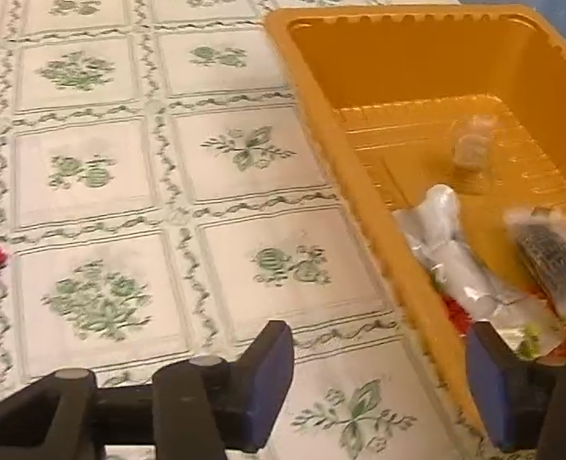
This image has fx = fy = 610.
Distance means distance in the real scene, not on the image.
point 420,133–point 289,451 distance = 230 mm
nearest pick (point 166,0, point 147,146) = point 147,146
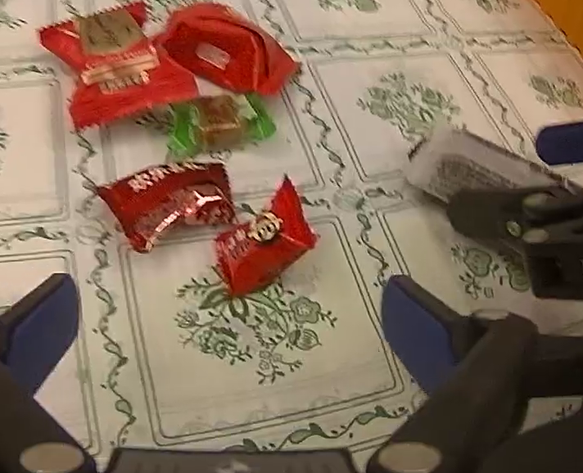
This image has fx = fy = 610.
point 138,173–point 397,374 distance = 115 mm
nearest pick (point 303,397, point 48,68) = point 303,397
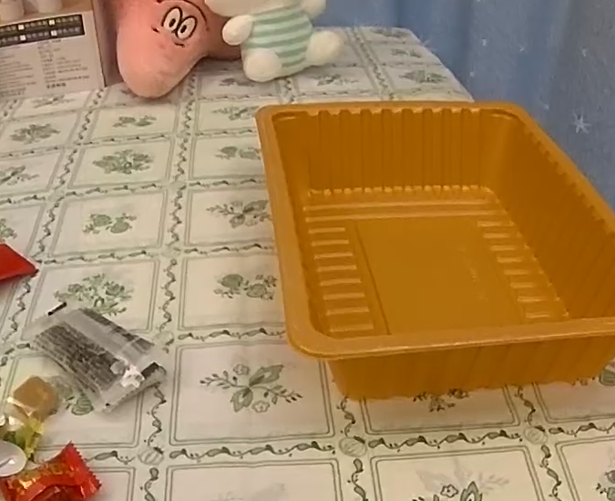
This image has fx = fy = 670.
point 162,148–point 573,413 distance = 399 mm
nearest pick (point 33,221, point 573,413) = point 573,413
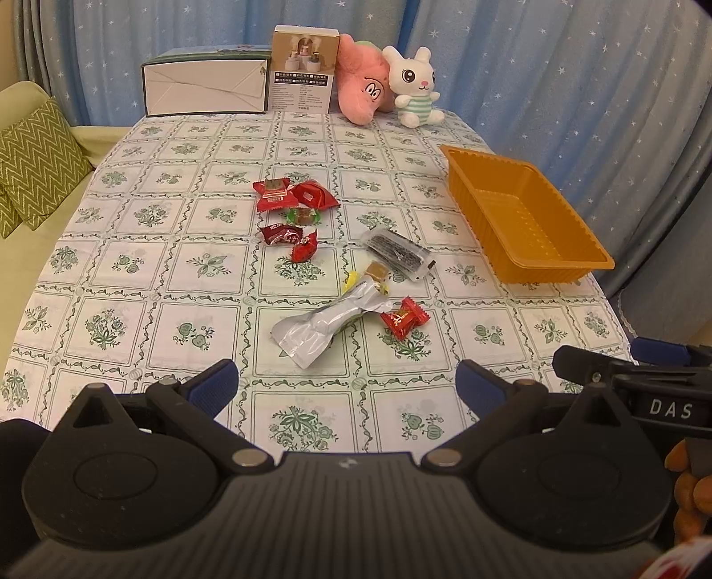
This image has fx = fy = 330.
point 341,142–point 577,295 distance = 469 mm
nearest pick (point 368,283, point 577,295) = point 368,283
